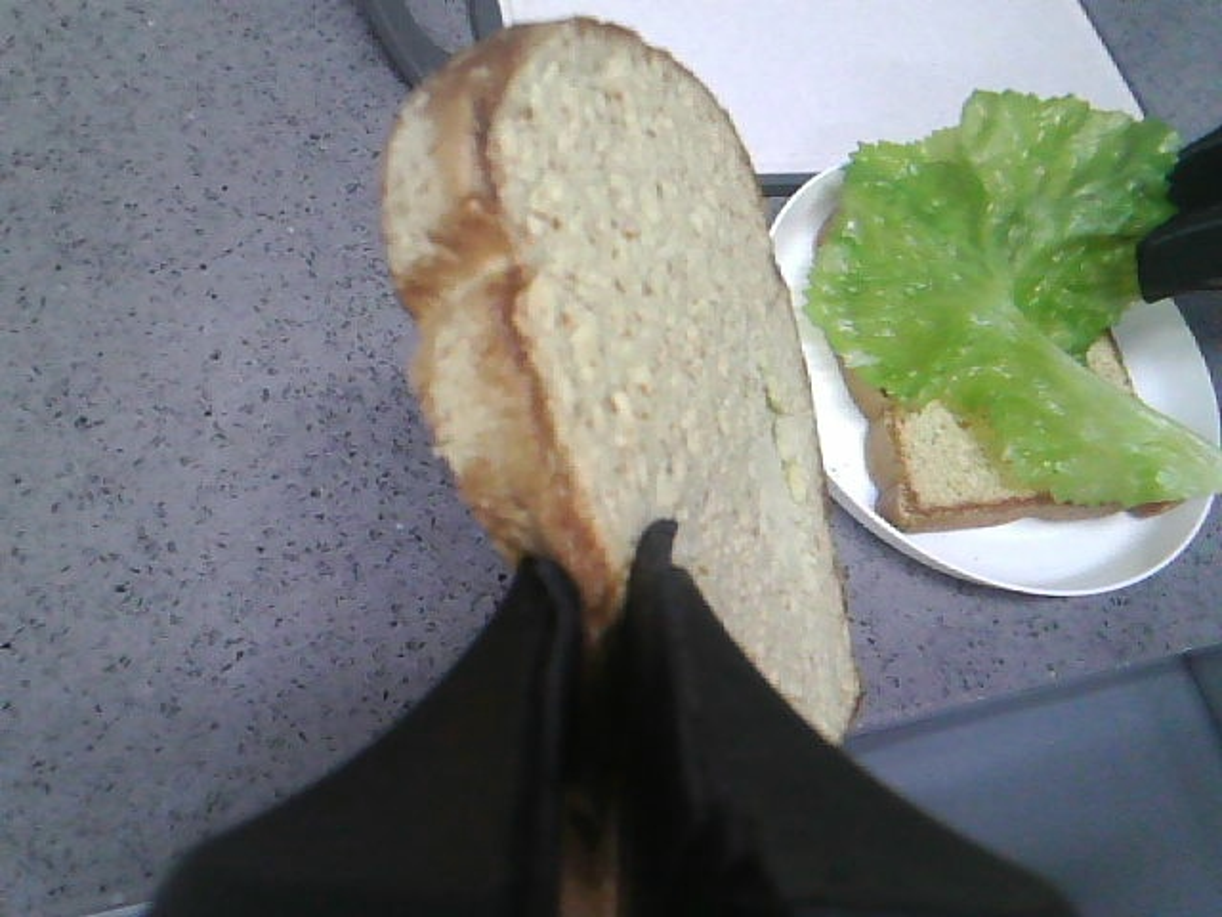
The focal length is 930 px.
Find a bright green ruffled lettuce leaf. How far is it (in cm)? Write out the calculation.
Location: (974, 266)
Edges: (974, 95), (1028, 485)
Apparent size = √((1028 - 974)² + (485 - 95)²) = 394 px
True size ≈ 13.7 cm
Distance = focal length × true size / apparent size = 930 × 13.7 / 394 = 32.3 cm
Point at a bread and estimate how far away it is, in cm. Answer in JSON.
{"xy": [608, 373], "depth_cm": 12.1}
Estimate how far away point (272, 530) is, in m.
0.269
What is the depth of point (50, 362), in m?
0.276
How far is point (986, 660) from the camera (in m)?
0.306
